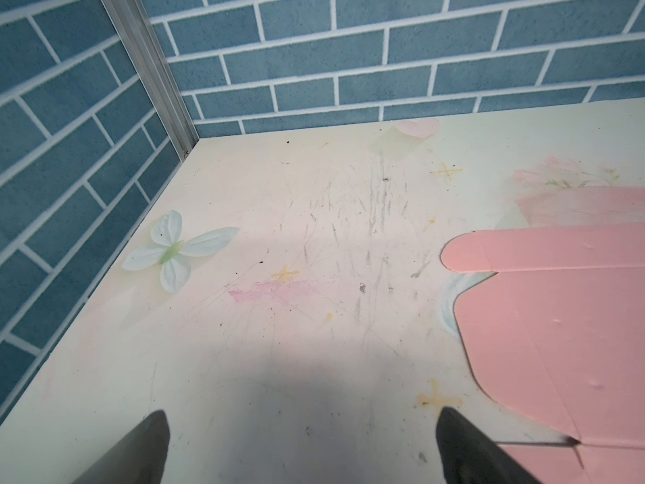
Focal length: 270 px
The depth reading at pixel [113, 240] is 323 millimetres.
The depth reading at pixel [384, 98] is 409 millimetres.
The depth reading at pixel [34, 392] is 179 millimetres.
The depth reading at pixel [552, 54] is 363 millimetres.
